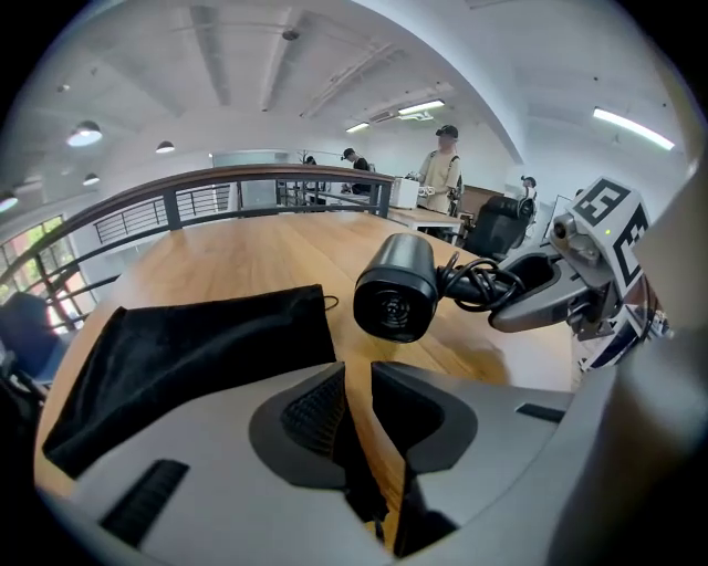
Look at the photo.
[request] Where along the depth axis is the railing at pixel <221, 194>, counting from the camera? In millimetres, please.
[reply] 4270
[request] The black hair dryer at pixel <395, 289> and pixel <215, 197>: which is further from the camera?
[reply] pixel <215, 197>
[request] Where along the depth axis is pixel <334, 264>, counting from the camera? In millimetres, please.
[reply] 327
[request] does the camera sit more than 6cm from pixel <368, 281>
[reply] Yes.
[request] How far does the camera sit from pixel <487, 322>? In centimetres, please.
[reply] 21.3
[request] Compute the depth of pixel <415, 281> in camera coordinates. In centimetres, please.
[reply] 11.5
